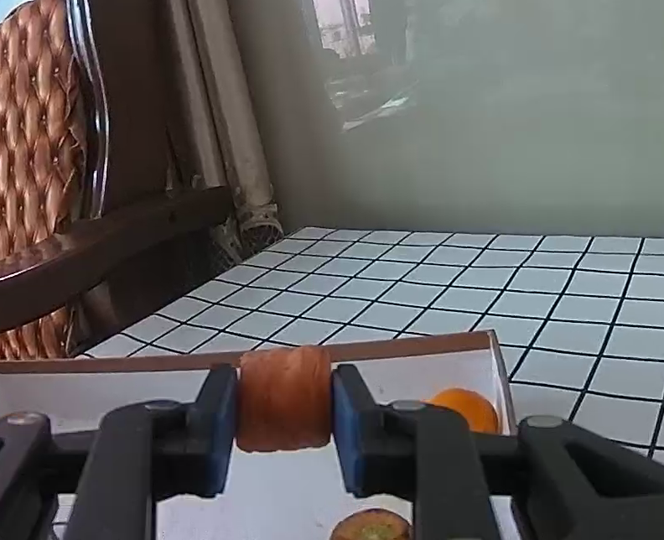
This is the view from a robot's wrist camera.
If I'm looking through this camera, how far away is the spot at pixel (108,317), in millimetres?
Depth: 629 millimetres.
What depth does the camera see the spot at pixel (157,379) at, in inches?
Somewhere near 14.3 inches.
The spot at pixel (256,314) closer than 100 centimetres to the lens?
Yes.
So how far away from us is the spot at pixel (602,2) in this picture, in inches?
Around 18.6 inches.
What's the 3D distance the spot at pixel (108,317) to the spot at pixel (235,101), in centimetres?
The distance is about 28.7 centimetres.
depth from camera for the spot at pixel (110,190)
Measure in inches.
25.0 inches, roughly.
